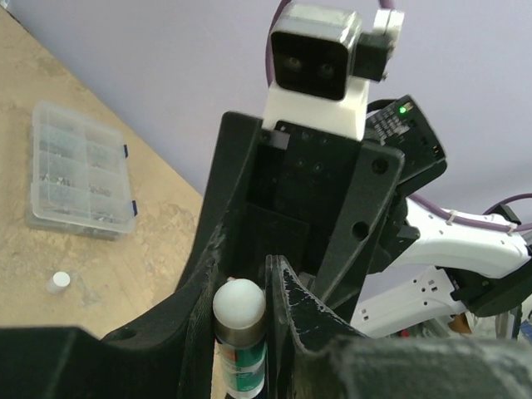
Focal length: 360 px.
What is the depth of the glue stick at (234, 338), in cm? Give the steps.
True span: about 1.5 cm
Opposite edges: (217, 339), (264, 337)
Span in pixels = sqrt((264 - 217)^2 + (339 - 337)^2) = 47 px
Distance from the camera = focal length * true span / span in pixels = 360 * 1.5 / 47 = 11.5 cm
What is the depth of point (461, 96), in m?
0.631
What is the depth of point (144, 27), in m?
0.657
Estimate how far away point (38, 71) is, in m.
0.614
